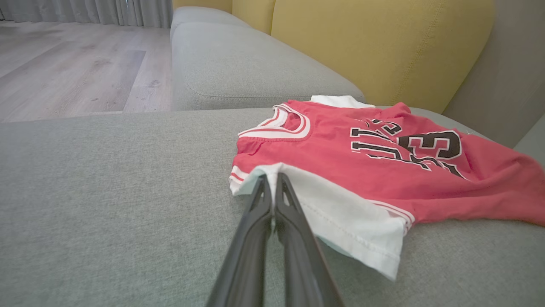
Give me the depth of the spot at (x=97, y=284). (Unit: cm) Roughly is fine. 11 centimetres or so.
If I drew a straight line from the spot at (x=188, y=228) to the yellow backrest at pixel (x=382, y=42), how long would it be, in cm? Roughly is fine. roughly 75 centimetres
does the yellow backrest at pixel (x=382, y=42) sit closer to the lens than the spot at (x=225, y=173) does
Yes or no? No
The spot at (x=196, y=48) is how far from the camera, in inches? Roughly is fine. 27 inches.
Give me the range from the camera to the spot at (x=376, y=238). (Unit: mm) The depth is 130 millimetres.
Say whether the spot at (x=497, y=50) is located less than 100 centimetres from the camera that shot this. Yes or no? Yes
